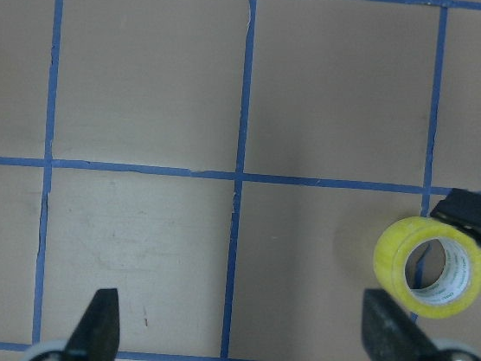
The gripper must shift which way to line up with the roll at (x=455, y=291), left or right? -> Looks like right.
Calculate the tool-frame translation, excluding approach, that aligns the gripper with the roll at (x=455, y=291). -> The gripper should go 287 mm to the right and 144 mm down.
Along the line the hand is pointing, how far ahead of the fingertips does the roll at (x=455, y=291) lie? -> I'd say 313 mm.
